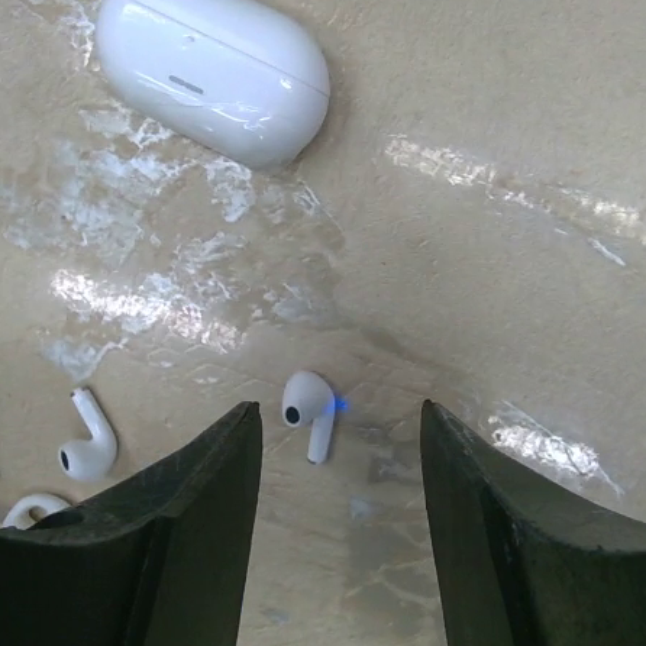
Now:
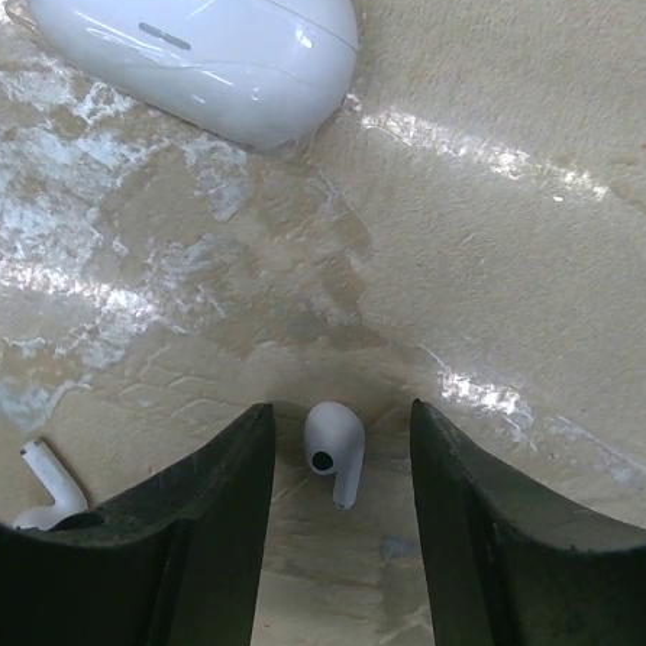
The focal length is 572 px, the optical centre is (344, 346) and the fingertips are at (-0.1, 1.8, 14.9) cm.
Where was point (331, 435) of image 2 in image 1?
[306, 398]
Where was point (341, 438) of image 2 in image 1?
[313, 401]
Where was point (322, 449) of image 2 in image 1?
[293, 405]
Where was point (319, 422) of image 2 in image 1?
[297, 386]
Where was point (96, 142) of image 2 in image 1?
[144, 161]
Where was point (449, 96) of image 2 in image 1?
[408, 130]
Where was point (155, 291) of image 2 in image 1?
[179, 275]
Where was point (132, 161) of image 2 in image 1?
[168, 176]
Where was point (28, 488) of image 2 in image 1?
[74, 425]
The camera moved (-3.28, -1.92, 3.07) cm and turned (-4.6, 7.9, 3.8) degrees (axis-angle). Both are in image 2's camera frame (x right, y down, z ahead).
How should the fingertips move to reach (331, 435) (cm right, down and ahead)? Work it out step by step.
Match in image 1: (306, 398)
Lens distortion: small
Corrected for the turn = (306, 398) rotated by (4.6, -7.9, -3.8) degrees = (228, 358)
Disparity in x = 228 - 331 = -103 px
Pixels from centre = 228 - 344 = -116 px
Depth = (focal length * move right - pixels from centre * move ahead) / disparity = (572 * (-3.28) - (-116) * 3.07) / (-103) = (-1876.16 - (-356.12)) / (-103) = -1520.04 / (-103) = 14.8 cm
Right of the camera = (x - centre x) * depth / focal length = (331 - 344) * 14.8 / 572 = -0.3 cm
Down from the camera = (y - centre y) * depth / focal length = (435 - 346) * 14.8 / 572 = 2.3 cm
Offset = (right, down, depth) - fingertips = (-0.3, 2.3, 14.8) - (-0.1, 1.8, 14.9) = (-0.2, 0.5, -0.1) cm
Between the fingers? yes
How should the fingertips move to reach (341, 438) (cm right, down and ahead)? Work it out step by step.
Match in image 1: (313, 401)
Lens distortion: small
Corrected for the turn = (313, 401) rotated by (4.6, -7.9, -3.8) degrees = (235, 360)
Disparity in x = 235 - 341 = -106 px
Pixels from centre = 235 - 344 = -109 px
Depth = (focal length * move right - pixels from centre * move ahead) / disparity = (572 * (-3.28) - (-109) * 3.07) / (-106) = (-1876.16 - (-334.63)) / (-106) = -1541.53 / (-106) = 14.5 cm
Right of the camera = (x - centre x) * depth / focal length = (341 - 344) * 14.5 / 572 = -0.1 cm
Down from the camera = (y - centre y) * depth / focal length = (438 - 346) * 14.5 / 572 = 2.3 cm
Offset = (right, down, depth) - fingertips = (-0.1, 2.3, 14.5) - (-0.1, 1.8, 14.9) = (0.0, 0.5, -0.4) cm
Between the fingers? yes
